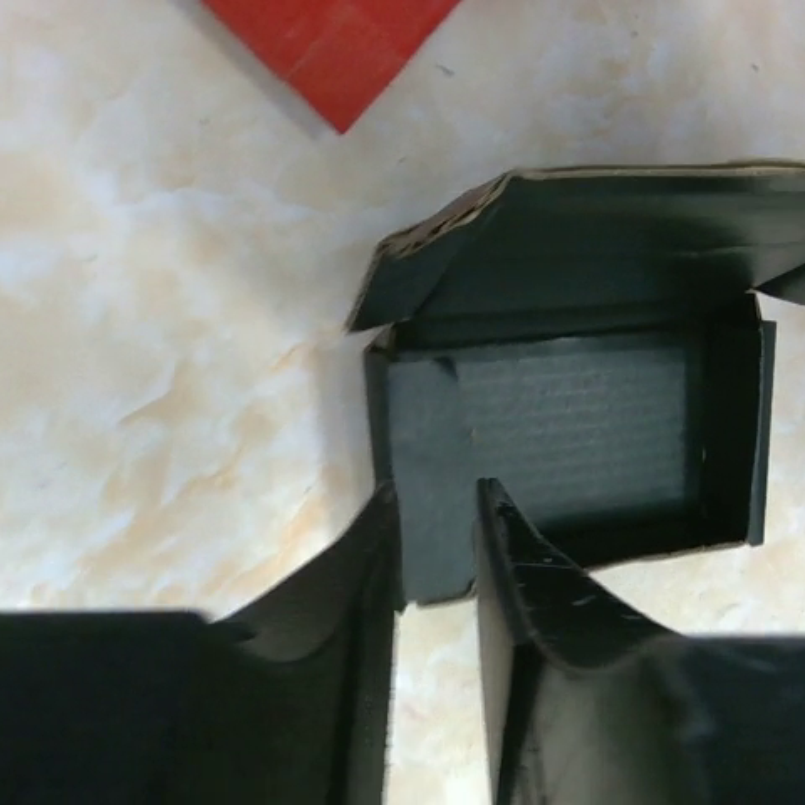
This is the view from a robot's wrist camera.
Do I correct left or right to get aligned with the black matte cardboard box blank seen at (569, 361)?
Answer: Right, that's it.
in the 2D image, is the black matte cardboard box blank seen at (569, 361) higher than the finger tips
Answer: Yes.
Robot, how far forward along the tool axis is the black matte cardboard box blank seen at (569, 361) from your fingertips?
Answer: 0.086 m from the fingertips.
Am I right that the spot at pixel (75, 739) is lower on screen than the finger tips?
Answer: Yes.
